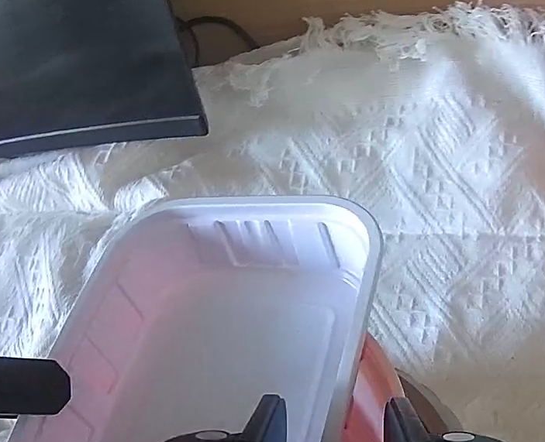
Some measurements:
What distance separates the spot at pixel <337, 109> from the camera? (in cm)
46.5 centimetres from the camera.
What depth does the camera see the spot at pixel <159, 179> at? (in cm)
The camera is 44.9 centimetres from the spot at pixel <159, 179>.
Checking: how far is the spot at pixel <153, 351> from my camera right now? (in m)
0.194 metres.
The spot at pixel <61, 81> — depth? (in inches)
It's 17.6 inches away.
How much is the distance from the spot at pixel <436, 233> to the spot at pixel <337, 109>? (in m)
Just about 0.134 metres.
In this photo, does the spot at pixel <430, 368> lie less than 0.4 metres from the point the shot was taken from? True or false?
true
